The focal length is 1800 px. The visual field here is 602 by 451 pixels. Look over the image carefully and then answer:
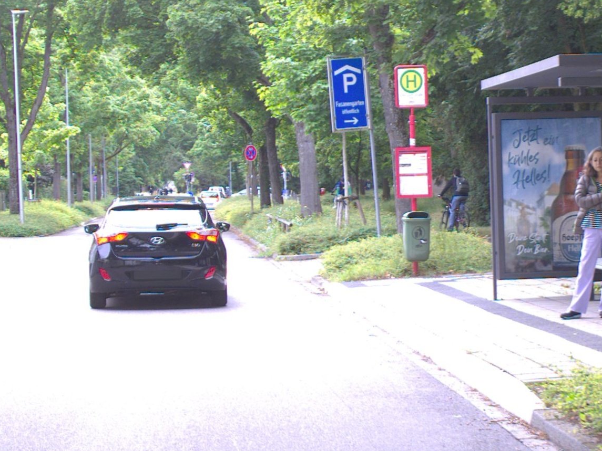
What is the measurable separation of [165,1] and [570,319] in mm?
36831

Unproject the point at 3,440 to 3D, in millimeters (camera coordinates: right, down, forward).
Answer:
(-1790, 1286, 10906)

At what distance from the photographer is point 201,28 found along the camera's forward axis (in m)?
48.4

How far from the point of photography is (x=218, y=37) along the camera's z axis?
48287 mm

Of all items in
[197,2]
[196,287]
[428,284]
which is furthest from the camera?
[197,2]

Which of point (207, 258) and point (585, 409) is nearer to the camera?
point (585, 409)

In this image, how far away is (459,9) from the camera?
28700 millimetres

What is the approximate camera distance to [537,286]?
22.3m

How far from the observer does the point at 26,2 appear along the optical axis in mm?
68416

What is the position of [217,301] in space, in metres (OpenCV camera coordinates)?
(-1.12, 1.01, 24.31)

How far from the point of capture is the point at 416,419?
11.8 metres

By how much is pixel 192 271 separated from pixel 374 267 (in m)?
4.75

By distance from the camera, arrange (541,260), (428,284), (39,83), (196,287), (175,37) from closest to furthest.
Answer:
1. (541,260)
2. (196,287)
3. (428,284)
4. (175,37)
5. (39,83)

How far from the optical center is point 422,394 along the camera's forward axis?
511 inches

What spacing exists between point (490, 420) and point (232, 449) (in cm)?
203

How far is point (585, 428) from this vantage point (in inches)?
412

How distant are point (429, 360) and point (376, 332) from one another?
10.7 feet

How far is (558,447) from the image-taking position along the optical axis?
34.1ft

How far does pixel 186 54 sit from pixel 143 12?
2342 millimetres

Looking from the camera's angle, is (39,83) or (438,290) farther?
(39,83)

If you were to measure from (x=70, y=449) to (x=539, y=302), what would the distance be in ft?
32.8

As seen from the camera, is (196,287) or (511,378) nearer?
(511,378)

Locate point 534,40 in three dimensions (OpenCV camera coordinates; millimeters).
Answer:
(4856, -3825, 37322)
